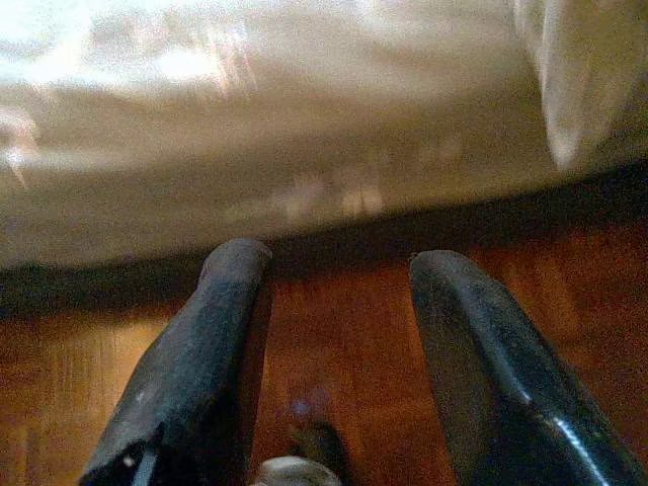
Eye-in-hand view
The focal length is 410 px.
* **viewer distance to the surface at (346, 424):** 64.9 cm
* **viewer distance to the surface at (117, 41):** 31.8 cm
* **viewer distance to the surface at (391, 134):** 34.5 cm
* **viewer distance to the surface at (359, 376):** 66.6 cm
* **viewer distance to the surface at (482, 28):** 29.5 cm
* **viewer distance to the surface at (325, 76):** 30.9 cm
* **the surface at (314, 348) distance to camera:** 67.8 cm
